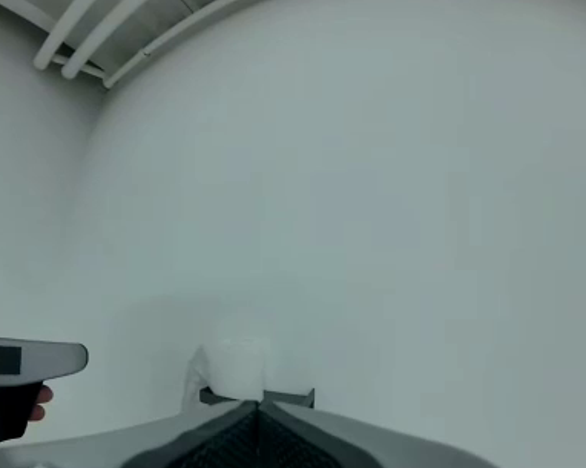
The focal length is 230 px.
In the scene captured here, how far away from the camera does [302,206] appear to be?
1.506 feet

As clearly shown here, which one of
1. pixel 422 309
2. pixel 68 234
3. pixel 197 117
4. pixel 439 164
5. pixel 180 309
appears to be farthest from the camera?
pixel 68 234

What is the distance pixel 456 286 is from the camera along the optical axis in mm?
334

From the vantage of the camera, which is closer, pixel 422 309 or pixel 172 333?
pixel 422 309

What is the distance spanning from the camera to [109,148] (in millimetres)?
875

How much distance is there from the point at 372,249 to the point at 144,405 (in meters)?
0.649

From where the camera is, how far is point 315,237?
0.431 m

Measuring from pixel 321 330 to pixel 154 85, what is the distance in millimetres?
1218

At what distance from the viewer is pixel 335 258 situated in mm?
406

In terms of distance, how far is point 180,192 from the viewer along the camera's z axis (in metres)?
0.587

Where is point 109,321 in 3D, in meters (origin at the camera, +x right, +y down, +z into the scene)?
(-0.559, 0.246, 0.535)

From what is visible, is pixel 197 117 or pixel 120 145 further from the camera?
pixel 120 145

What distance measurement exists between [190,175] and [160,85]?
25.85 inches

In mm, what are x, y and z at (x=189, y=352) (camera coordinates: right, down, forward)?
(-223, 252, 423)

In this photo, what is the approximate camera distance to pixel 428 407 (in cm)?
27.9

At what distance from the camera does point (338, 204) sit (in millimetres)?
438

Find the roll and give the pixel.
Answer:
[240, 361]

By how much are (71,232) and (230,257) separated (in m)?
0.957
